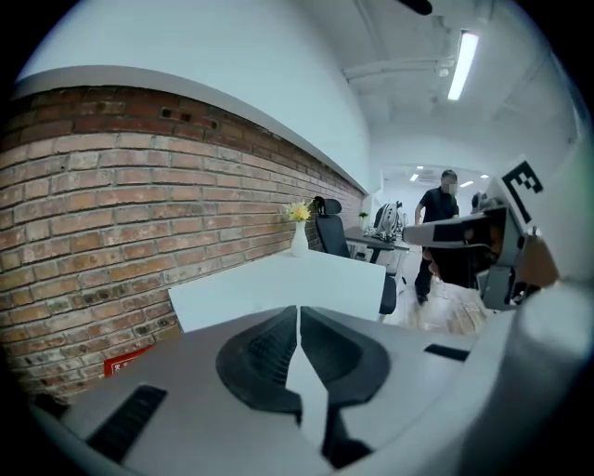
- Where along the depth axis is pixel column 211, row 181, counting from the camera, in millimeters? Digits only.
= 486
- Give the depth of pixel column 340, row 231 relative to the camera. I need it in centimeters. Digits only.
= 123.9
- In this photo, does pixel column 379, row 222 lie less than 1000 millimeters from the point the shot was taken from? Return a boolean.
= False
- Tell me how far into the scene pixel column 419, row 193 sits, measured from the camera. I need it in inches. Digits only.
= 144.7
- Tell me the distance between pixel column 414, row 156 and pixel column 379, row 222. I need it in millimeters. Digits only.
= 2069
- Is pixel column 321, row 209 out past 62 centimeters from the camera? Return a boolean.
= True
